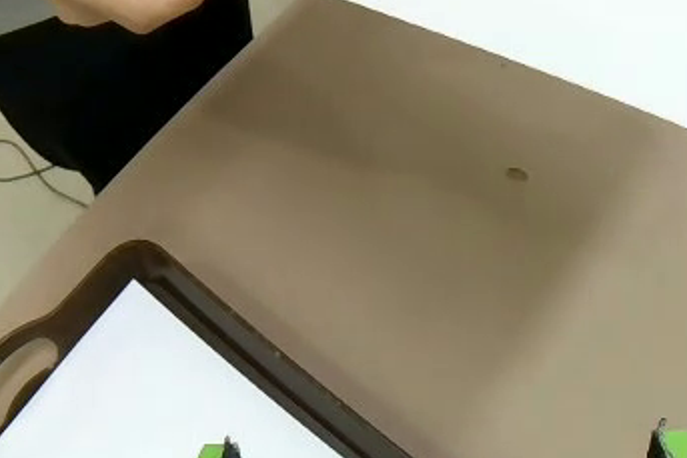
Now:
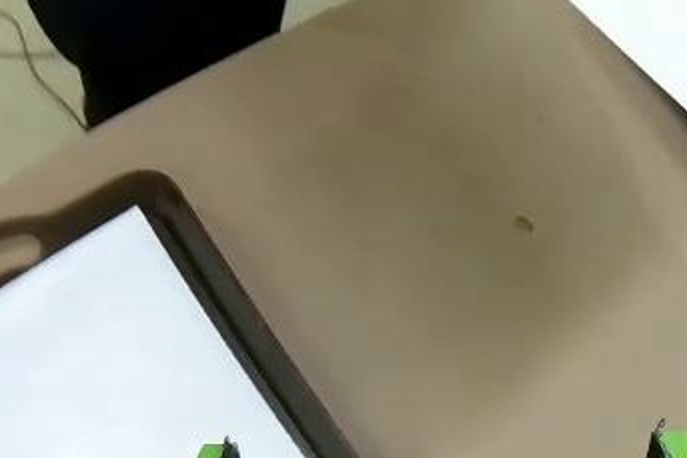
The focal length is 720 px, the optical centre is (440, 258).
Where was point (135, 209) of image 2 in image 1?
[132, 282]
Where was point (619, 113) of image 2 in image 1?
hidden
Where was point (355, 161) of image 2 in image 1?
[329, 166]
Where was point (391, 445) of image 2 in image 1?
[444, 434]
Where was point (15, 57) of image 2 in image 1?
[25, 177]
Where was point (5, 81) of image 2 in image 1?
[22, 201]
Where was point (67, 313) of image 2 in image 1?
[96, 400]
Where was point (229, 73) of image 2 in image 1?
[184, 123]
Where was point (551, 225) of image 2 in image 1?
[545, 164]
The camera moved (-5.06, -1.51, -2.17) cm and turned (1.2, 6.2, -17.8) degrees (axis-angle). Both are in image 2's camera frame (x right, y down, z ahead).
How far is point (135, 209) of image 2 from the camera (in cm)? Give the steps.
Match in image 1: (132, 282)
Lens distortion: too large to triangulate
Depth by eye ≈ 48.0 cm
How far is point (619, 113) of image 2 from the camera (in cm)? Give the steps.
Match in image 1: hidden, so can't triangulate
Depth by eye ≈ 63.2 cm
